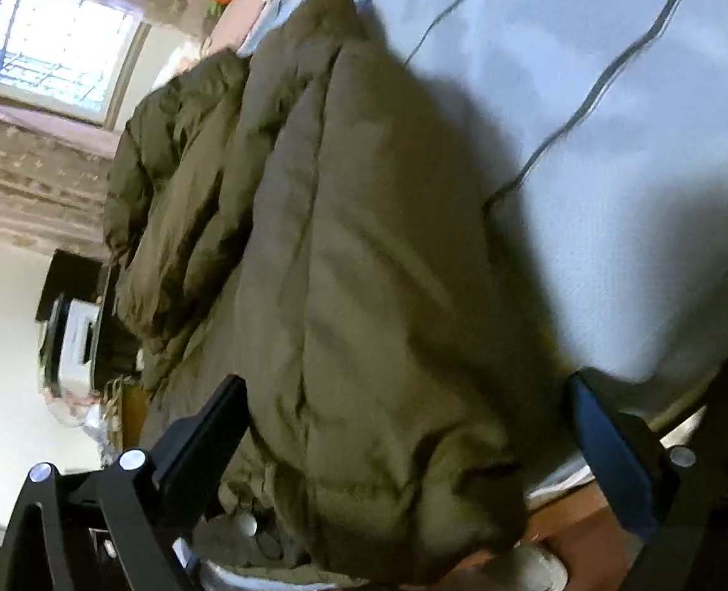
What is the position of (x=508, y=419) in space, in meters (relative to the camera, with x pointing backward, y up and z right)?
(-0.098, -0.035, 0.039)

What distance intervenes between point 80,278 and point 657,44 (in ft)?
8.119

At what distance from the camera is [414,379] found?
8.4cm

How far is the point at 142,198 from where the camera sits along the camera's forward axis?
15.29 inches

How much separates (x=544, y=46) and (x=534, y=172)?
0.075m

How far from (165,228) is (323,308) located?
264 mm

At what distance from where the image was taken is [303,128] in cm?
14.0

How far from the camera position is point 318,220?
11.2cm

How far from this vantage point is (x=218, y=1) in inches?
43.60

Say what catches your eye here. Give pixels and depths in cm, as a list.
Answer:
- jacket (352,268): 9.9 cm
- blue bedspread (666,80): 8.8 cm

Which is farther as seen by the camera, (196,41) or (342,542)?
(196,41)

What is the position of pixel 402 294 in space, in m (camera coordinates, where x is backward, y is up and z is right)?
(-0.093, 0.000, 0.009)

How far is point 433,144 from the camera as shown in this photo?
0.123 m

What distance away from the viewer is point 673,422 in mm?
89

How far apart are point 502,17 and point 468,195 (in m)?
0.141

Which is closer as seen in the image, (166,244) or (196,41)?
(166,244)

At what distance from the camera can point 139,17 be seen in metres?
1.094
